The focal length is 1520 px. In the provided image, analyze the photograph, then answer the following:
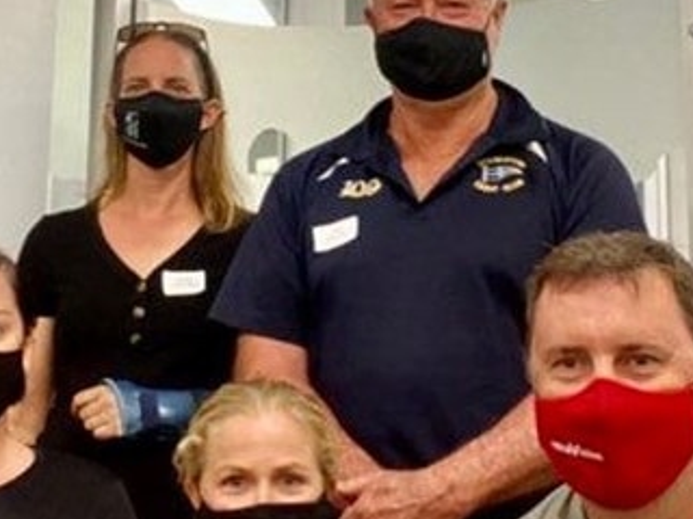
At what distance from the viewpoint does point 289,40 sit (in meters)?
3.59

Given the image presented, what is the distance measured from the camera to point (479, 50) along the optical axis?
97.0 inches

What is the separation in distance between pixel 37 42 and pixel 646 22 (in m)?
1.34

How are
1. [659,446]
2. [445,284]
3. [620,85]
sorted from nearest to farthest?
1. [659,446]
2. [445,284]
3. [620,85]

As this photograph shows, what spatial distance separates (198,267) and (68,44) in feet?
4.03

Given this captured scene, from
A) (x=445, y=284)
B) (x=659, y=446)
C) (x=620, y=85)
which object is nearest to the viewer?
(x=659, y=446)

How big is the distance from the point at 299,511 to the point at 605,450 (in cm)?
49

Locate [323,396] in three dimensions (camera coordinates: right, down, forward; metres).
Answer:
(-0.04, 0.22, 2.41)

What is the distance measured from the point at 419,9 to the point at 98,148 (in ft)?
3.55

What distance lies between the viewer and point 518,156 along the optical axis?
247 cm

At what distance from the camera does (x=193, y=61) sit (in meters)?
2.73

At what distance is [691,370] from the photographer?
1.79m

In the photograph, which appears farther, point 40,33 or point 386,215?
point 40,33

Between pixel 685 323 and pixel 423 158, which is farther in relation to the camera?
pixel 423 158

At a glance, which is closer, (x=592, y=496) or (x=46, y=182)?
(x=592, y=496)

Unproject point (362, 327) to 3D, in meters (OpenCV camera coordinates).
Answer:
(0.03, 0.11, 2.38)

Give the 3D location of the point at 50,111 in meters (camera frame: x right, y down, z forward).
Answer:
(-0.67, -0.33, 3.40)

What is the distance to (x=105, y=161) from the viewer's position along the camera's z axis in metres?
2.95

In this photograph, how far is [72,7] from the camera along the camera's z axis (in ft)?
12.1

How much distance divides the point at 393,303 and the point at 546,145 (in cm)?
38

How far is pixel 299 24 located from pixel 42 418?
1.46m

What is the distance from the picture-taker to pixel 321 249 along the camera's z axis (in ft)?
8.09

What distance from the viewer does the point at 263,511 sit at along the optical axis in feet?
6.61
